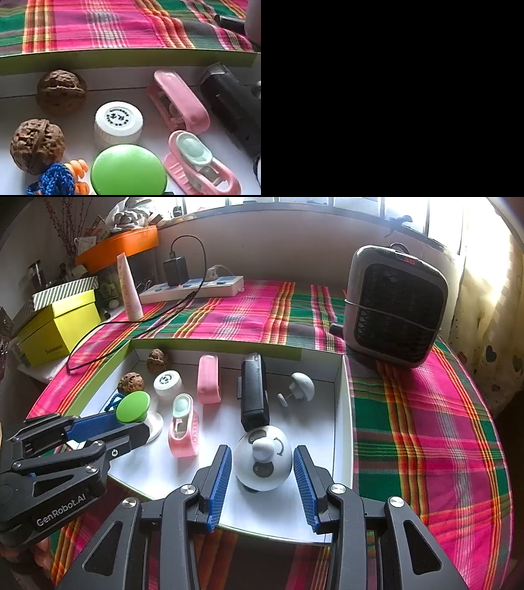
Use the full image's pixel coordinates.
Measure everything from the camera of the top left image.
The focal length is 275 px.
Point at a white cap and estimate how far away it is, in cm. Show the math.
Position in the image: (119, 123)
Edges: (94, 127), (143, 119)
Apparent size = sqrt((143 - 94)^2 + (127 - 119)^2) = 50 px
Real size: about 2.8 cm
Depth = focal length * real size / apparent size = 275 * 2.8 / 50 = 15.4 cm
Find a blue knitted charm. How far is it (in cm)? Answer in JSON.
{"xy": [54, 186], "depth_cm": 12.3}
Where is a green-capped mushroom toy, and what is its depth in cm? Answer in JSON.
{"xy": [127, 177], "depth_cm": 11.6}
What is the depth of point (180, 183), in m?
0.150
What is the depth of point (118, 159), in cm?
12.1
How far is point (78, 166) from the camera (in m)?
0.134
